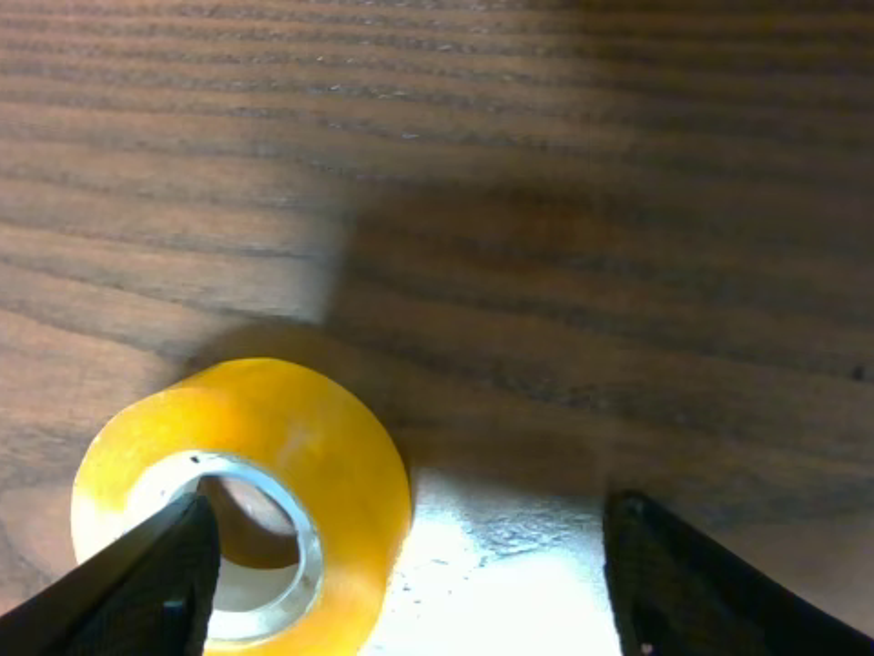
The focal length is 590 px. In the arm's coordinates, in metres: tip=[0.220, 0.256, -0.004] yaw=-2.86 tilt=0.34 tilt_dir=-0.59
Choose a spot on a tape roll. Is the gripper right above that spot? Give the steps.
Tape roll: at (259, 425)
Spot straight below the gripper: (411, 536)
Offset right in the picture: about -0.021 m
Offset up in the picture: about 0.021 m
Picture right, in the arm's axes = (cos(yaw), sin(yaw)) = (cos(-2.86), sin(-2.86)) = (-0.961, -0.278)
Picture up, in the arm's axes = (-sin(yaw), cos(yaw)) = (0.278, -0.961)
Move = offset right * picture right + offset up * picture up = -0.021 * (-0.961, -0.278) + 0.021 * (0.278, -0.961) = (0.026, -0.014) m
Goal = tip + move = (0.220, 0.256) + (0.026, -0.014) = (0.246, 0.242) m
Length of the move = sqrt(0.026^2 + (-0.014)^2) = 0.030 m
Lined up (within 0.02 m)? 0.030 >= 0.02, so no
